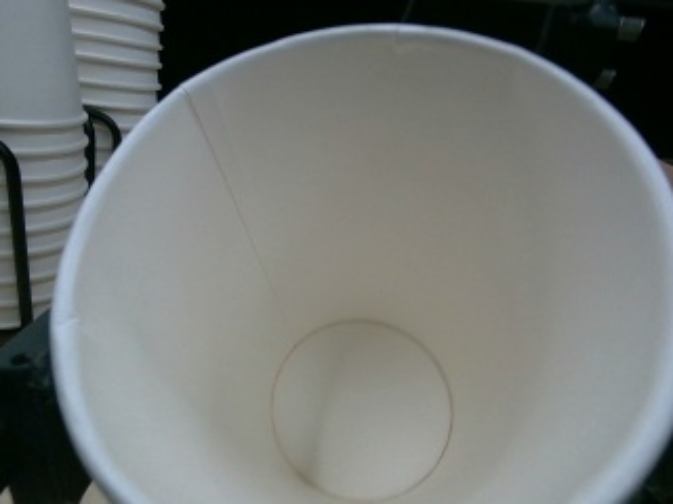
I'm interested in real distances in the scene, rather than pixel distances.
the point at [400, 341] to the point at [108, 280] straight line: 9.4 centimeters
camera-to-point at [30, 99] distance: 21.8 centimeters
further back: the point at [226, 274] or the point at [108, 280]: the point at [226, 274]
